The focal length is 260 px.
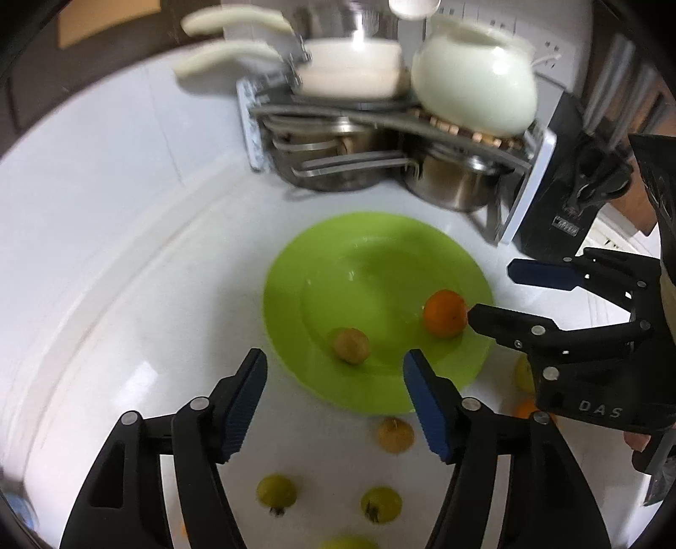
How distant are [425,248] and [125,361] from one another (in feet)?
1.159

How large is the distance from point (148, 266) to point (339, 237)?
0.254m

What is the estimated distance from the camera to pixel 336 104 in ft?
0.835

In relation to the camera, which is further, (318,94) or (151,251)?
(151,251)

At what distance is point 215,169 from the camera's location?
0.334m

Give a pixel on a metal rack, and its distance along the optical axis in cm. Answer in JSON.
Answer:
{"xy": [380, 110], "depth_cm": 25.0}

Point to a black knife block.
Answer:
(562, 203)

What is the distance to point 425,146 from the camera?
0.949 feet

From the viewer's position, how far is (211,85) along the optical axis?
25.2cm

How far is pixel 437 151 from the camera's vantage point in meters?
0.279

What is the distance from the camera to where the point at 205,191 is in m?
0.332

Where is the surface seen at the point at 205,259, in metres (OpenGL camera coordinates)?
(-0.155, 0.033, -0.284)

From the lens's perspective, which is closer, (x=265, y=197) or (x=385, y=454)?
(x=385, y=454)

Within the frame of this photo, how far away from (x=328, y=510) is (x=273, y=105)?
43.4cm

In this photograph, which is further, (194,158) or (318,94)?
(194,158)

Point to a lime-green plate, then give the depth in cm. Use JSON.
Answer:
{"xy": [380, 258], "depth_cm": 27.5}

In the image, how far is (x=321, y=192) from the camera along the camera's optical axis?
0.360 meters

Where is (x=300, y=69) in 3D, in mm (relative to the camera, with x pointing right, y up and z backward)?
(-45, 278, -245)

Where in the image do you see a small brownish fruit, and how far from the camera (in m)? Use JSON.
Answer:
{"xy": [352, 345], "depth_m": 0.191}

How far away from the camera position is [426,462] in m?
0.157

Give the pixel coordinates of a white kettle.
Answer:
[473,76]

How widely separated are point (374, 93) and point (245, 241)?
0.801ft
